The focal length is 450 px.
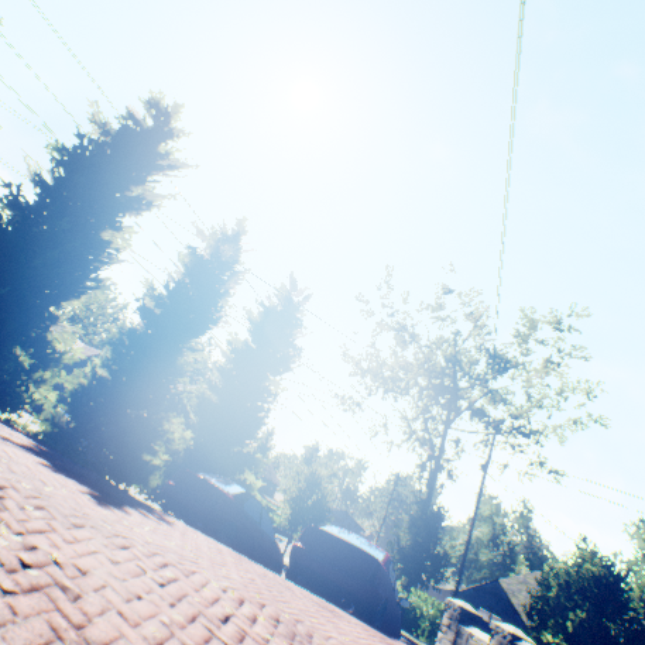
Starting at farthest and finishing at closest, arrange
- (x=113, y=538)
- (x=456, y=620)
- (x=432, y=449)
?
(x=432, y=449) → (x=456, y=620) → (x=113, y=538)

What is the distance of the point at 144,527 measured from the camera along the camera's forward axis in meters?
5.86

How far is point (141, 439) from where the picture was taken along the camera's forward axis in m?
14.8

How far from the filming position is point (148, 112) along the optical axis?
46.2 feet

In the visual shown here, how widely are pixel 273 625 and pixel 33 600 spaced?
8.34ft

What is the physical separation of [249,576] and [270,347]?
14830 millimetres

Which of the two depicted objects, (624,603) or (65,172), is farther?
(624,603)

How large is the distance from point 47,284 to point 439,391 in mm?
27503

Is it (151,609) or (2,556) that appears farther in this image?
(151,609)

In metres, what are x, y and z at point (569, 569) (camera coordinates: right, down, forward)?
(8.59, 8.49, 17.27)

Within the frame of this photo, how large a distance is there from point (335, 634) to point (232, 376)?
15691 mm

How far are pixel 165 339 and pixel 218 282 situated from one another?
8.92 ft

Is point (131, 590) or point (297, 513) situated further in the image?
point (297, 513)

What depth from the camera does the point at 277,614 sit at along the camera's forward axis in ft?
16.2

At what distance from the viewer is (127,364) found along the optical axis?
14.8 meters

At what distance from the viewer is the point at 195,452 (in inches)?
714

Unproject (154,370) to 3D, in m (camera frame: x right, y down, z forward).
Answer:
(-5.48, 1.47, 14.71)

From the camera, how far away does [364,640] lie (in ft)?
20.6

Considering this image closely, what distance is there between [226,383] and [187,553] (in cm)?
1599

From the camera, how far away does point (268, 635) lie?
164 inches

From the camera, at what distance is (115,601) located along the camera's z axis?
3164 millimetres

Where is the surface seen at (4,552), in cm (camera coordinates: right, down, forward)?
(-202, 143, 296)

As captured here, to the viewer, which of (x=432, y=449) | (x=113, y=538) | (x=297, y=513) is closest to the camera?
(x=113, y=538)
